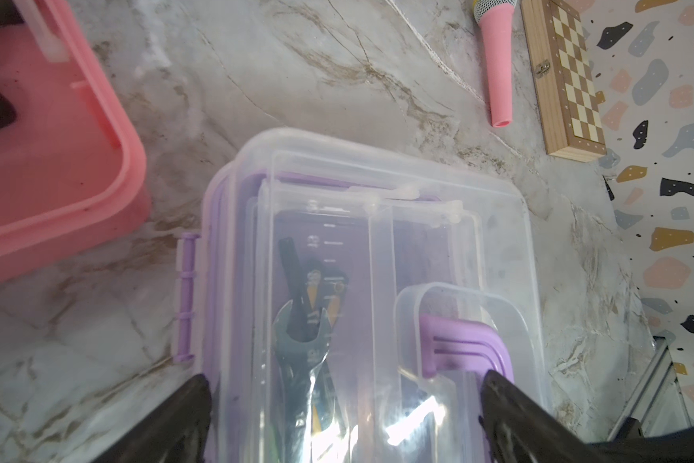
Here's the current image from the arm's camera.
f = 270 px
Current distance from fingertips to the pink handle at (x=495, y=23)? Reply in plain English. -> approx 41.6 cm
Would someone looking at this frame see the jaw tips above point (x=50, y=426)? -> Yes.
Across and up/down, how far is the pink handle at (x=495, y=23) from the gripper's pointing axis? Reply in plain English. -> You'd move 18.2 cm to the right and 15.8 cm up.
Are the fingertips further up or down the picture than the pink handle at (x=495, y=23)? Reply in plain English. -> The fingertips are further down in the picture.
